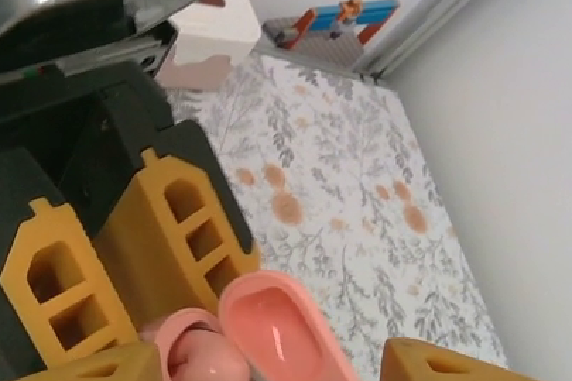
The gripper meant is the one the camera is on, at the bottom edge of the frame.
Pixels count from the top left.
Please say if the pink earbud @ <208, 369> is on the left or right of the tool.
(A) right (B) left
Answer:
(B) left
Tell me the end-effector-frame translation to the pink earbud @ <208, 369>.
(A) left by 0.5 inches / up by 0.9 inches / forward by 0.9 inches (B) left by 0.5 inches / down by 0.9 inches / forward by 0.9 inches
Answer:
(B) left by 0.5 inches / down by 0.9 inches / forward by 0.9 inches
